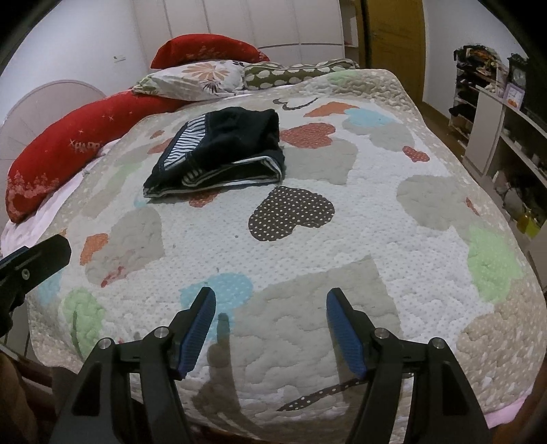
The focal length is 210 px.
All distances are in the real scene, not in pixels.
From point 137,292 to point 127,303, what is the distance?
0.015 meters

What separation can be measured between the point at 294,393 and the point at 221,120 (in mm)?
288

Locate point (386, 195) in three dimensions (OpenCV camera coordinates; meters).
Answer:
(0.120, -0.041, 0.190)

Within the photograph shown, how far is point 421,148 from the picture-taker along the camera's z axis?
0.241 m

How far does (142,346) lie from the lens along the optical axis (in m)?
0.062

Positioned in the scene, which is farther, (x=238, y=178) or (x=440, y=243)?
(x=238, y=178)

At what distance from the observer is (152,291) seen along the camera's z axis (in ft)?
0.512

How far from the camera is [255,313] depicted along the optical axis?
0.440 feet

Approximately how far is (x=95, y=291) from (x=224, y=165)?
20.2cm

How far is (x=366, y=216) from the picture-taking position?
0.574 ft

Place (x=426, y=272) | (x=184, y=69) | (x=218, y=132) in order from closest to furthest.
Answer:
1. (x=426, y=272)
2. (x=218, y=132)
3. (x=184, y=69)

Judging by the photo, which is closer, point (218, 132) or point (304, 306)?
point (304, 306)

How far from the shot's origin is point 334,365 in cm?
10.5

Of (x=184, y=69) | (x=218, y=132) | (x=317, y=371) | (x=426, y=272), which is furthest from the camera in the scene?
(x=184, y=69)

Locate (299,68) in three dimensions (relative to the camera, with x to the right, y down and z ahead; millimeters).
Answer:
(102, -570, 545)

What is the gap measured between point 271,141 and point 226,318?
0.640ft

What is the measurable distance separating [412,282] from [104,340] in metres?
0.190

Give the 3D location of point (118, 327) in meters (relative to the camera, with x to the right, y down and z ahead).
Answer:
(-0.135, 0.082, 0.138)

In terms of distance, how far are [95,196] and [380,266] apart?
0.472 metres

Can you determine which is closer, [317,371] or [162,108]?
[317,371]

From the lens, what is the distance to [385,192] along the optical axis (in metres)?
0.192

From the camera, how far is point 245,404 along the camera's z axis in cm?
10.2

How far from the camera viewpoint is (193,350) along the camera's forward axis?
0.247ft
